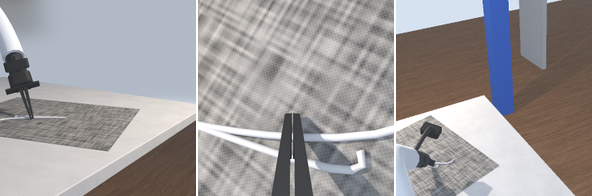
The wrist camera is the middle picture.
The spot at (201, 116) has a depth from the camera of 147 millimeters.
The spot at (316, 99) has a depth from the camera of 126 millimeters.
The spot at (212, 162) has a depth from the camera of 138 millimeters.
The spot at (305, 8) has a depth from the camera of 138 millimeters.
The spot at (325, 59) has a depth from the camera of 129 millimeters.
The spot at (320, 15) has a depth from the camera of 134 millimeters.
